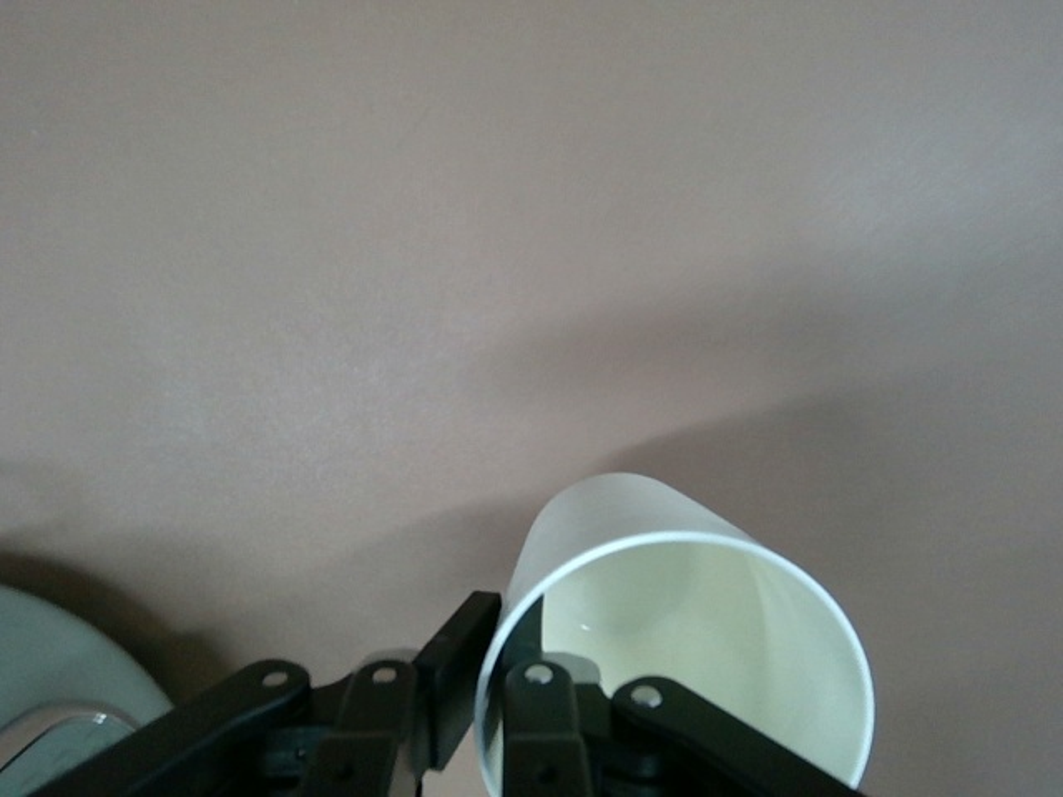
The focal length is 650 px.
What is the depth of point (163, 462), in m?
0.276
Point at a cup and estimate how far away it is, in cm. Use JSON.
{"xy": [698, 615], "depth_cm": 21.3}
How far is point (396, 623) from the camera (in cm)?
27.9
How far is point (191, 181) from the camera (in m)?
0.268
